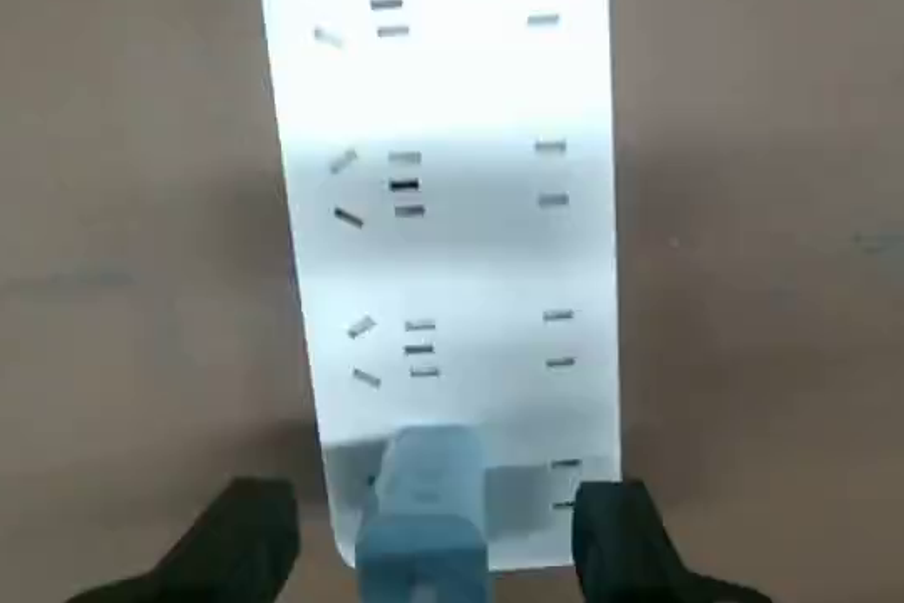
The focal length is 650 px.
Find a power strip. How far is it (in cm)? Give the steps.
Location: (442, 186)
Edges: (293, 229), (614, 217)
Apparent span = sqrt((614 - 293)^2 + (229 - 217)^2) = 321 px
Physical span: about 7.9 cm
Depth = focal length * physical span / apparent span = 650 * 7.9 / 321 = 16.0 cm
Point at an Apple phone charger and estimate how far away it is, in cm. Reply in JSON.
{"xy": [426, 546], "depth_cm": 13.2}
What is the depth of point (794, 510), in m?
0.206
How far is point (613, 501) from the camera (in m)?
0.125
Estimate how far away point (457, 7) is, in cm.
14.9
